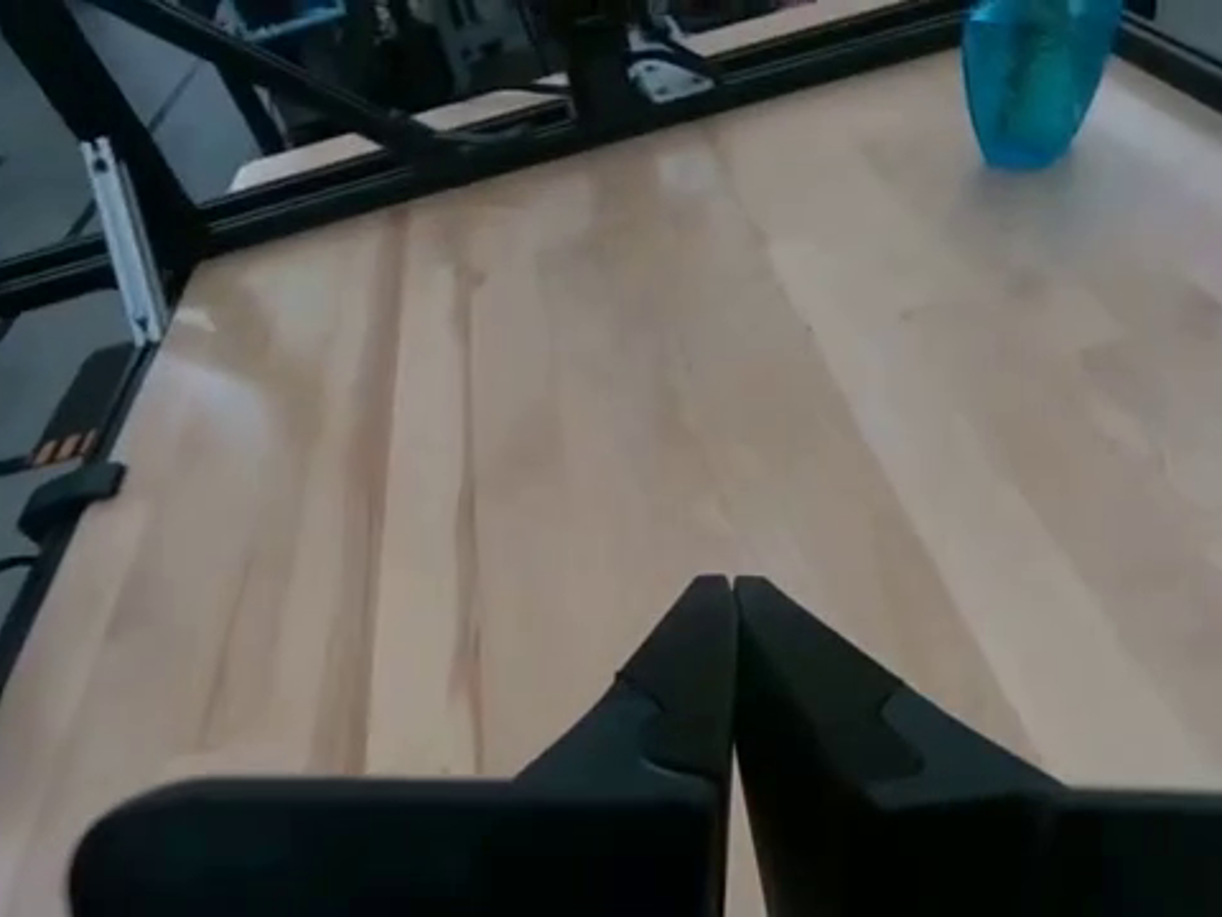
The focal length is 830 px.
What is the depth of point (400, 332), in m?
0.53
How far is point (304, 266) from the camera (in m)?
0.62
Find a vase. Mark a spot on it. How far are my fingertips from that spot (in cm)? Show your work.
Where the fingertips would meet: pixel (738, 605), depth: about 10.9 cm
Vase: pixel (1037, 49), depth: about 46.6 cm
Forward = object depth - fingertip depth = 46.6 - 10.9 = 35.7 cm
Right of the fingertips: about 20.6 cm
Down from the fingertips: about -25.5 cm
Straight-line distance = sqrt(forward^2 + right^2 + down^2) = sqrt(35.7^2 + 20.6^2 + (-25.5)^2) = 48.5 cm
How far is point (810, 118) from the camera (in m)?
0.63
